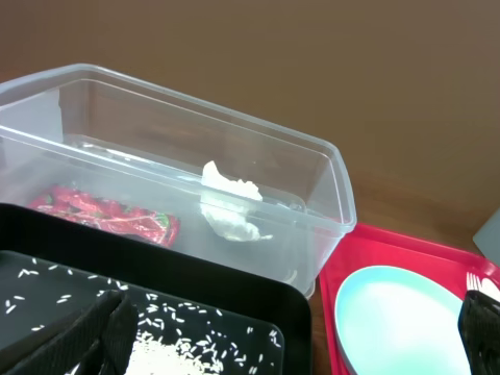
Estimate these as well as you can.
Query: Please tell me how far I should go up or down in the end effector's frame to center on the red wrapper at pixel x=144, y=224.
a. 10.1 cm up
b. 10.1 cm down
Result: b.
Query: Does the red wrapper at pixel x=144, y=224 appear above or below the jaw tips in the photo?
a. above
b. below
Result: a.
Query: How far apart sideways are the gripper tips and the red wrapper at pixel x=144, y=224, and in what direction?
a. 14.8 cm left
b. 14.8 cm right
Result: a.
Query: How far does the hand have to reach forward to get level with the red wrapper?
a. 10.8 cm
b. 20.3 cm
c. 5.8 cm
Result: b.
